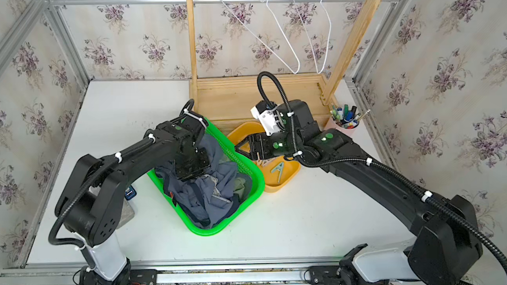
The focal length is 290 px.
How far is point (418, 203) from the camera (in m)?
0.446
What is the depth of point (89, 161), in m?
0.486
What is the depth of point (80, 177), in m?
0.477
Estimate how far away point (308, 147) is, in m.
0.591
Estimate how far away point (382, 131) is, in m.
1.132
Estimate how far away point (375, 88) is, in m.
1.198
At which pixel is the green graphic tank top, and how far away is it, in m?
(243, 182), 0.880 m
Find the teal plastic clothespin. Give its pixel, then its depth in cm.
(279, 167), 95.4 cm
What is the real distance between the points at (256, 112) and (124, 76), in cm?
72.7
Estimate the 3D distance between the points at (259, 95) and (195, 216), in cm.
38.7
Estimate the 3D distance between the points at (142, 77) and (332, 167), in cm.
92.2
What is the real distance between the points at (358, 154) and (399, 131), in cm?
63.8
